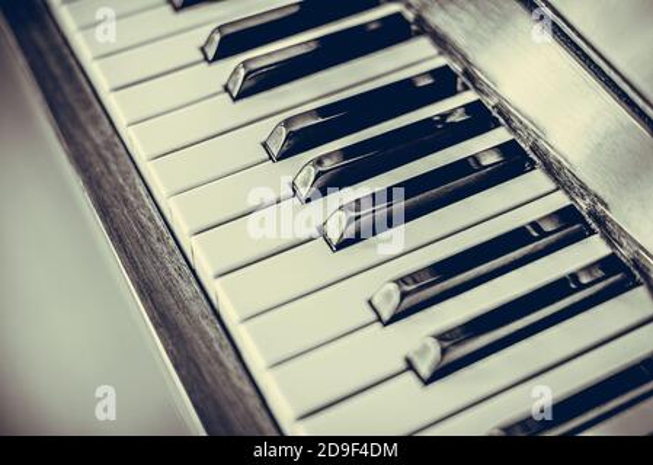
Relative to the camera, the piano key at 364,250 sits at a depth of 0.452 m.
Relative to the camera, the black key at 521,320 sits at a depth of 0.435 m.
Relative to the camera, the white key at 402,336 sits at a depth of 0.432 m.
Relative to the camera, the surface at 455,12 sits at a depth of 0.500 m.
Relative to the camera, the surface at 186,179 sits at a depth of 0.469 m.
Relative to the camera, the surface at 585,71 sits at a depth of 0.452 m.
